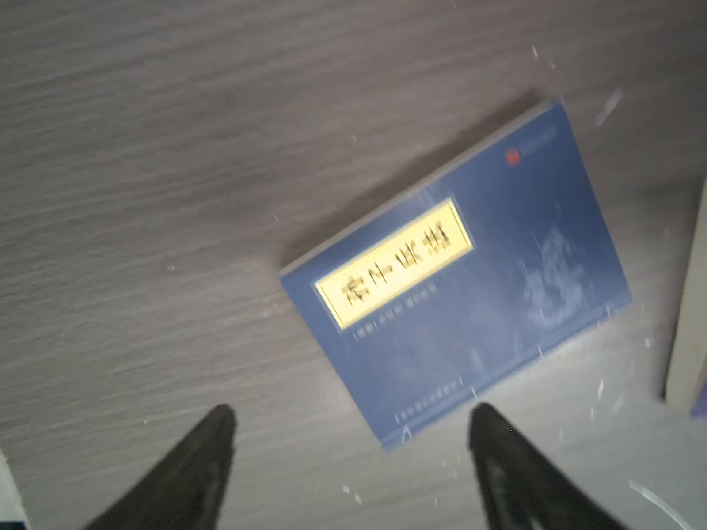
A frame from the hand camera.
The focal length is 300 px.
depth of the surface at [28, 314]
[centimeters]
About 18.3 centimeters.
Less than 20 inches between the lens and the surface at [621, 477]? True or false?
True.
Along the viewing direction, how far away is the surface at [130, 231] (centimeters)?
About 17.8 centimeters from the camera.
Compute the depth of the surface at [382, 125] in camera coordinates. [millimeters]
176 millimeters.
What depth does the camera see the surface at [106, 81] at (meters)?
Somewhere near 0.164 meters.
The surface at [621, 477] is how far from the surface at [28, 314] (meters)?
roughly 0.411 meters
